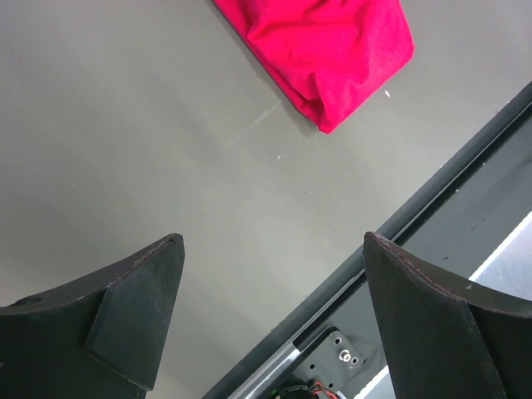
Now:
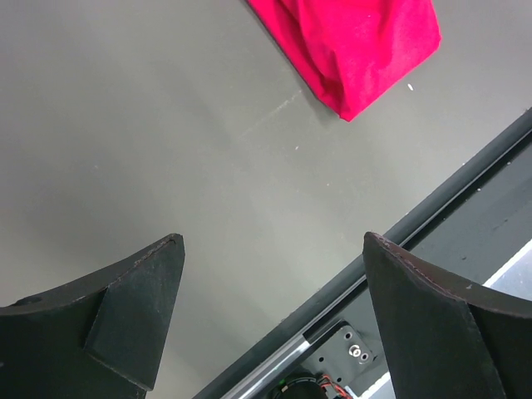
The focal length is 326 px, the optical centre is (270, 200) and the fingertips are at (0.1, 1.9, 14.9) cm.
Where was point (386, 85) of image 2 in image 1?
[363, 97]
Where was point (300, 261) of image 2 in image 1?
[286, 269]
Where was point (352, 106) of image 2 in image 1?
[332, 120]
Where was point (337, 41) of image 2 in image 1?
[316, 61]
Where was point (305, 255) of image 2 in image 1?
[291, 263]
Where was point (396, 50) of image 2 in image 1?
[372, 64]
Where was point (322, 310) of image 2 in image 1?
[311, 317]
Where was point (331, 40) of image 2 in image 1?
[309, 58]
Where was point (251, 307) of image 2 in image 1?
[240, 319]
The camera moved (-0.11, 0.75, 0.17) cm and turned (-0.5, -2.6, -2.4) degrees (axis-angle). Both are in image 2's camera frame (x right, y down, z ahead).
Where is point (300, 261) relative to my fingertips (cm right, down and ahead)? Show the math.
Match in image 1: (286, 269)
Lens distortion: small
With the camera's turn undone = (286, 269) rotated by (0.5, 2.6, 2.4) degrees = (298, 267)
Parallax in y = 267 − 261 = 6 px, too small to triangulate
Depth by eye ≈ 34.4 cm
Right of the camera = (x − centre x) × depth / focal length = (300 − 270) × 34.4 / 326 = 3.2 cm
Down from the camera = (y − centre y) × depth / focal length = (261 − 200) × 34.4 / 326 = 6.4 cm
From the fingertips = (right, down, depth) − fingertips = (3.2, 6.4, 34.4) − (0.1, 1.9, 14.9) = (3.1, 4.5, 19.5) cm
Is that point where the fingertips would close? no
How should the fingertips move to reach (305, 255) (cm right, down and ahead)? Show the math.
Match in image 1: (291, 263)
Lens distortion: small
With the camera's turn undone = (291, 263) rotated by (0.5, 2.6, 2.4) degrees = (303, 261)
Parallax in y = 261 − 255 = 6 px, too small to triangulate
Depth by eye ≈ 34.4 cm
Right of the camera = (x − centre x) × depth / focal length = (305 − 270) × 34.4 / 326 = 3.7 cm
Down from the camera = (y − centre y) × depth / focal length = (255 − 200) × 34.4 / 326 = 5.8 cm
From the fingertips = (right, down, depth) − fingertips = (3.7, 5.8, 34.4) − (0.1, 1.9, 14.9) = (3.6, 3.9, 19.5) cm
Is that point where the fingertips would close? no
